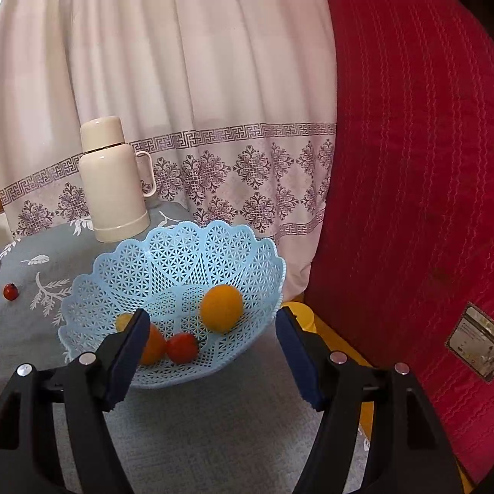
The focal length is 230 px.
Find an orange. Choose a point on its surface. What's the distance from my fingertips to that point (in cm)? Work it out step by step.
Where the fingertips would meet: pixel (214, 315), depth ≈ 12.9 cm
Orange: pixel (222, 302), depth ≈ 19.6 cm
Ahead = object depth - fingertip depth = 19.6 - 12.9 = 6.7 cm
Right of the fingertips ≈ 0.7 cm
Down from the fingertips ≈ 0.8 cm
Total distance = √(ahead² + right² + down²) = √(6.7² + 0.7² + 0.8²) = 6.8 cm
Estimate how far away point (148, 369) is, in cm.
17.0
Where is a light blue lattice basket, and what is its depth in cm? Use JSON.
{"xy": [163, 275], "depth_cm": 28.7}
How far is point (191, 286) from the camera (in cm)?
27.2
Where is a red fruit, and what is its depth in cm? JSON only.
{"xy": [182, 347], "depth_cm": 17.2}
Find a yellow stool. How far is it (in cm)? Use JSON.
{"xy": [302, 312], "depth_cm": 97.8}
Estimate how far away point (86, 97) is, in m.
0.494
